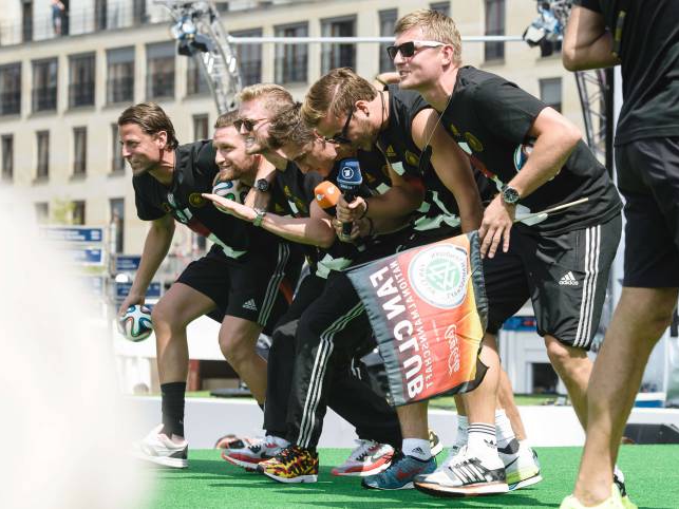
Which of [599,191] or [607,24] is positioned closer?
[607,24]

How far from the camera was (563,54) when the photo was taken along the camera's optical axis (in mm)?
7756

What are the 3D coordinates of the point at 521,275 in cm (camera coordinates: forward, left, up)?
(990, -71, -8)

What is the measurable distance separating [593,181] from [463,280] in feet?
2.87

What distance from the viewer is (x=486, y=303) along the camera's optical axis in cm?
914

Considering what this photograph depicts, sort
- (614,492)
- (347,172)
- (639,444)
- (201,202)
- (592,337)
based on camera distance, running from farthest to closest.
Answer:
(639,444) > (201,202) > (347,172) > (592,337) > (614,492)

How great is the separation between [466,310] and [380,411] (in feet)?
11.2

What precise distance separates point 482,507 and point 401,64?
68.5 inches

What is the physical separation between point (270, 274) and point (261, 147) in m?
1.54

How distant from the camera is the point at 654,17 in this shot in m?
7.27

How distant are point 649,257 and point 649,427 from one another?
11.1 m

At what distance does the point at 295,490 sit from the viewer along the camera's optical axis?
35.0 feet

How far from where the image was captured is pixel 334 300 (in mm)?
11278

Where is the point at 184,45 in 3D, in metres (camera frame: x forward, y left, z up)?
(48.27, 2.96, 3.98)

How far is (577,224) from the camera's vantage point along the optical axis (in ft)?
31.0

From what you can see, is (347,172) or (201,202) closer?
(347,172)

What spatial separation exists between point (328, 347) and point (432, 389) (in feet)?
8.44

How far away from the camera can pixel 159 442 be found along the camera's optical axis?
12387mm

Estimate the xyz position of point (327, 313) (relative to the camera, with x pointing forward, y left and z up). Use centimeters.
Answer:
(1126, 5, -26)

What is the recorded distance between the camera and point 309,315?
37.4 ft

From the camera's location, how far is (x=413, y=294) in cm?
890

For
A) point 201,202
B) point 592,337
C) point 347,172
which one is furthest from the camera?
point 201,202

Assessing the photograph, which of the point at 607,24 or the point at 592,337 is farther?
the point at 592,337
